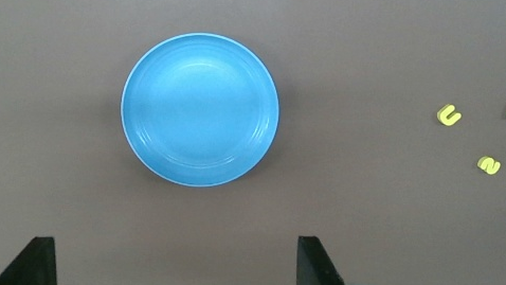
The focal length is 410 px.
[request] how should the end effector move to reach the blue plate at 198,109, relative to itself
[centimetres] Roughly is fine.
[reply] It's 0 cm right, 0 cm up and 37 cm forward.
